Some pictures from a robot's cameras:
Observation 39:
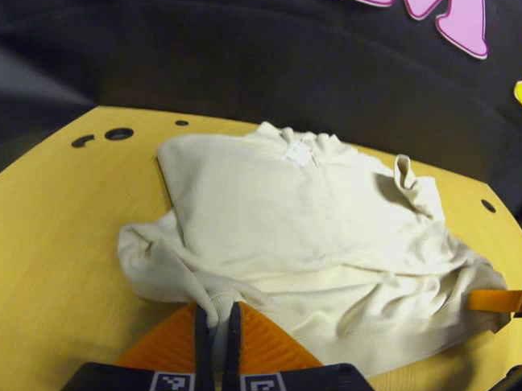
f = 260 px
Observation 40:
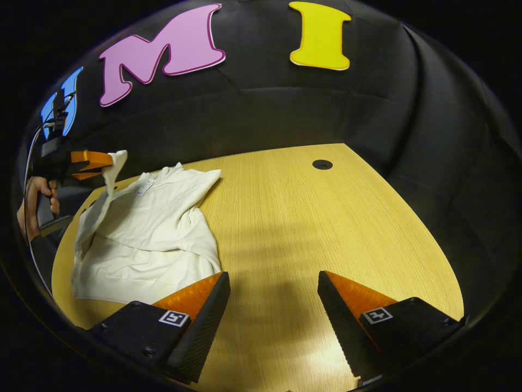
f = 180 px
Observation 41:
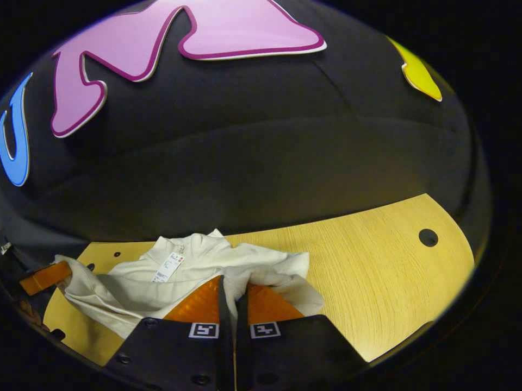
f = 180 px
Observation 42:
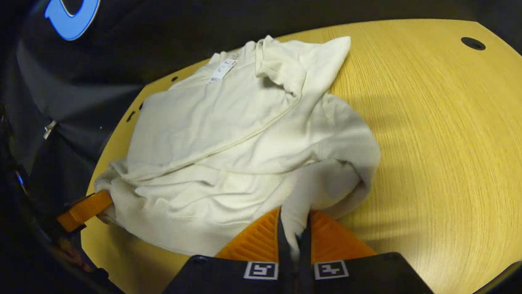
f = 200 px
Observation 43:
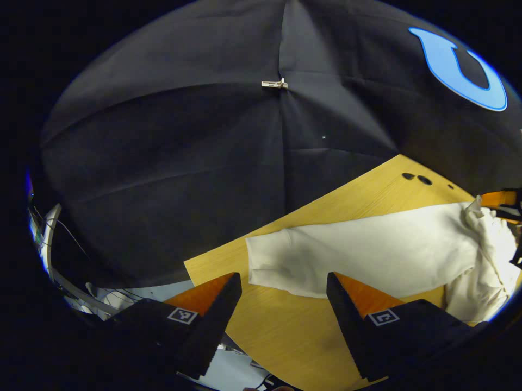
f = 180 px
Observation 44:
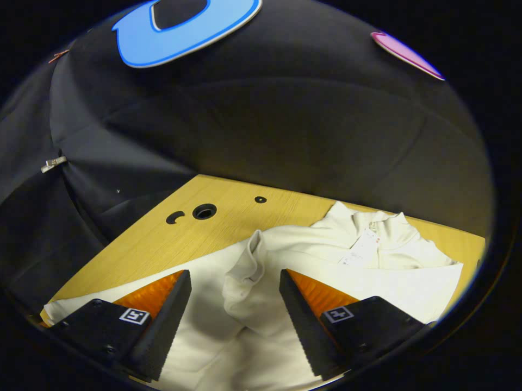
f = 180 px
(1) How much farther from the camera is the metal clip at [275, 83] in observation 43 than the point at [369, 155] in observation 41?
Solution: 8.5 in
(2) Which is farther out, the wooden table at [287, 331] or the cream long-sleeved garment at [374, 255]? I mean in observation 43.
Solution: The cream long-sleeved garment
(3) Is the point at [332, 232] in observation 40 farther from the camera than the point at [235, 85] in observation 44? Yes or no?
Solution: Yes
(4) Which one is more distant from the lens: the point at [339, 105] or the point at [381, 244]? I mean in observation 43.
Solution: The point at [339, 105]
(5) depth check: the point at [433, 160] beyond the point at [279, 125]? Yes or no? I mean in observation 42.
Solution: No
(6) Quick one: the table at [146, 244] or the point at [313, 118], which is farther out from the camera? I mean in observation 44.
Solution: The table at [146, 244]
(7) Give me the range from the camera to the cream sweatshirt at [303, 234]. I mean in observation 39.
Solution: 10.4 in
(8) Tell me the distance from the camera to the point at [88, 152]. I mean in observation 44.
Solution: 13.3 in
